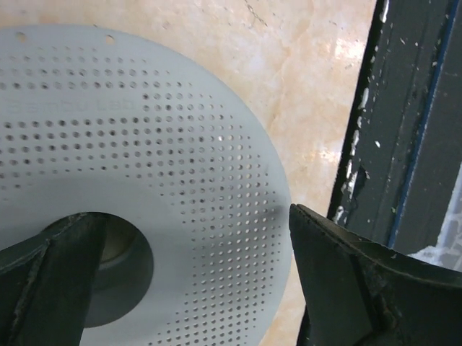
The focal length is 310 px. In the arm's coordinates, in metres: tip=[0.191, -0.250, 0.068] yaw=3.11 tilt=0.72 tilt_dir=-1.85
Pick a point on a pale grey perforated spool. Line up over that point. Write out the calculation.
Pale grey perforated spool: pixel (103, 122)
Spot straight below the gripper: (197, 213)
Offset right in the image ≈ -0.040 m
Offset up in the image ≈ 0.043 m
Image right, in the arm's axes = (cos(yaw), sin(yaw)) = (cos(3.11), sin(3.11)) = (-1.000, 0.032)
Image up, in the arm's axes = (-sin(yaw), cos(yaw)) = (-0.032, -1.000)
Move = offset right × image right + offset up × image up = -0.040 × (-1.000, 0.032) + 0.043 × (-0.032, -1.000) = (0.039, -0.044) m
New position = tip + move = (0.191, -0.250) + (0.039, -0.044) = (0.230, -0.294) m
Distance to move = √(0.039² + (-0.044)²) = 0.059 m
Lined up to begin with (within 0.02 m)? 0.059 ≥ 0.02, so no
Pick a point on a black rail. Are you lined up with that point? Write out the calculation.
Black rail: pixel (406, 108)
Spot straight below the gripper: (197, 213)
Offset right in the image ≈ 0.185 m
Offset up in the image ≈ 0.053 m
Image right, in the arm's axes = (cos(yaw), sin(yaw)) = (cos(3.11), sin(3.11)) = (-1.000, 0.032)
Image up, in the arm's axes = (-sin(yaw), cos(yaw)) = (-0.032, -1.000)
Move = offset right × image right + offset up × image up = 0.185 × (-1.000, 0.032) + 0.053 × (-0.032, -1.000) = (-0.187, -0.047) m
New position = tip + move = (0.191, -0.250) + (-0.187, -0.047) = (0.004, -0.297) m
Distance to move = √((-0.187)² + (-0.047)²) = 0.193 m
Lined up (within 0.02 m)? 0.193 ≥ 0.02, so no
